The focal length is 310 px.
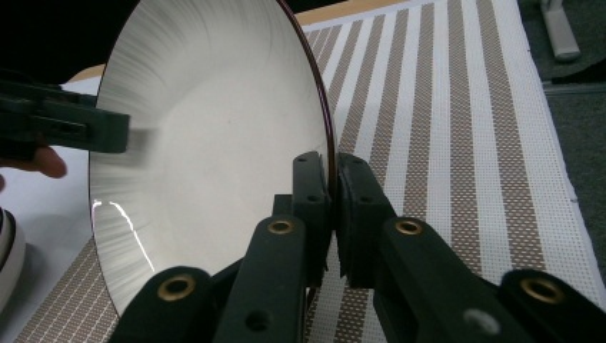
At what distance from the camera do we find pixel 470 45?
23.0cm

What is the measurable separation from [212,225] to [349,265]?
112 mm

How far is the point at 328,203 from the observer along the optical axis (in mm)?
83

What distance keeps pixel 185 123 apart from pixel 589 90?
128.1 cm

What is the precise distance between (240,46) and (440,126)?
12.5 cm

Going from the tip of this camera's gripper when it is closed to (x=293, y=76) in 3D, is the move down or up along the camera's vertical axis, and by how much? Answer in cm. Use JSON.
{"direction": "up", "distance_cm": 4.5}

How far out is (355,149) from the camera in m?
0.200

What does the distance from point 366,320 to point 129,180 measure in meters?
0.162

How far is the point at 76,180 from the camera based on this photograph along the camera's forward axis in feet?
1.014

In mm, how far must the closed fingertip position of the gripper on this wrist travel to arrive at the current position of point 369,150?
91

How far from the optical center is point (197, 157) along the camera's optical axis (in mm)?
183

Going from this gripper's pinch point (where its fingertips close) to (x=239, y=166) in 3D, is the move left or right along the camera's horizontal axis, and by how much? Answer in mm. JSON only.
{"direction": "left", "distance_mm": 42}

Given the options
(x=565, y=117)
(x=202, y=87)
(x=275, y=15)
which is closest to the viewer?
(x=275, y=15)

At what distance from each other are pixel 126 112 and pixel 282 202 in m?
0.151

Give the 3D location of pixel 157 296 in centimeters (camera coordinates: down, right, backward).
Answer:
(2.2, -2.5, -5.4)

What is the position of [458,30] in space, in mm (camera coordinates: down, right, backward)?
(-113, 125, -248)

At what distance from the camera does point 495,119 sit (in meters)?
0.178

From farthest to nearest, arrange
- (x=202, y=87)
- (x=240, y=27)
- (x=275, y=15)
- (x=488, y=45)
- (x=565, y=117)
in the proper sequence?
(x=565, y=117) → (x=488, y=45) → (x=202, y=87) → (x=240, y=27) → (x=275, y=15)

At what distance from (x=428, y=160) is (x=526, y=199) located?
1.96 inches

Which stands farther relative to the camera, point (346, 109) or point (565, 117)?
point (565, 117)

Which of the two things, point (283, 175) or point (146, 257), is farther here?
point (146, 257)

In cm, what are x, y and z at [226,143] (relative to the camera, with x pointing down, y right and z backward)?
(-1.5, -4.2, -17.1)

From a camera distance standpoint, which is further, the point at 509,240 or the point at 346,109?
the point at 346,109

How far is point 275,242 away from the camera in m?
0.065

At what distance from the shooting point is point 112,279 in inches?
6.89

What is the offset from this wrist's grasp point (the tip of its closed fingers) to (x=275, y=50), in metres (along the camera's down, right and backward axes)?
(-0.057, -0.020, -0.018)

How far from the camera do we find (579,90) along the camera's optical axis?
0.992 meters
